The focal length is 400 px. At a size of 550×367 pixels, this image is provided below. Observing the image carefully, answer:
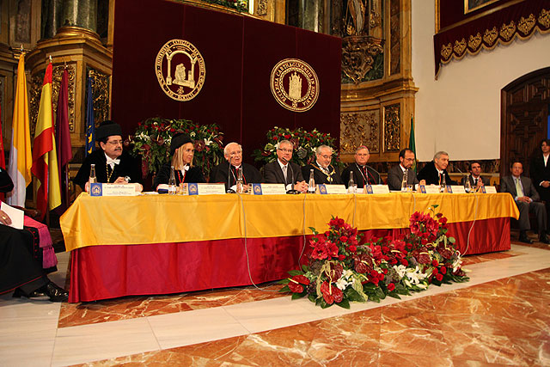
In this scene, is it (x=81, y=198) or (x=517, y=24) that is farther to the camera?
(x=517, y=24)

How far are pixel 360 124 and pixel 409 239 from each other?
22.0 feet

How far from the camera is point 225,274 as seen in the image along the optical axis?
3141 mm

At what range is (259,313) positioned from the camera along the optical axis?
2627mm

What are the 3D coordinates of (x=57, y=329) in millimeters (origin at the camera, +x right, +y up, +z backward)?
(-1258, -844, -2301)

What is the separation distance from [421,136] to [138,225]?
7.40 meters

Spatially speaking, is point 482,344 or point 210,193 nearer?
point 482,344

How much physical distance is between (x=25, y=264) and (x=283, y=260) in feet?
6.19

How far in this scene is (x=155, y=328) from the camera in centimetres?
231

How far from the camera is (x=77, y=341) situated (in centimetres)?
212

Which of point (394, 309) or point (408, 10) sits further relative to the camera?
point (408, 10)

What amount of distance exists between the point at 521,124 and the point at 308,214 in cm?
561

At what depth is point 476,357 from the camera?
1.97m

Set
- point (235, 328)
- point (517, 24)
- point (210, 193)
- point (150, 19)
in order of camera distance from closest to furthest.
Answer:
point (235, 328) → point (210, 193) → point (150, 19) → point (517, 24)

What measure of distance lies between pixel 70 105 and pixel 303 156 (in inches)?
154

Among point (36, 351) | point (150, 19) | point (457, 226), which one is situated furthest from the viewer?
point (150, 19)

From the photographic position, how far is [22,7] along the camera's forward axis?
7.43 m

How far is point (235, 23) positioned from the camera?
5.97 m

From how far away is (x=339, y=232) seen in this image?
115 inches

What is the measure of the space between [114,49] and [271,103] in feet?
7.71

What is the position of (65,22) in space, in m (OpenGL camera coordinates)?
(-3.41, 2.62, -6.50)

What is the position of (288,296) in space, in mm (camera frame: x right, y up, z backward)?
(101, -857, -3033)

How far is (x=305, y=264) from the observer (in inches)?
136
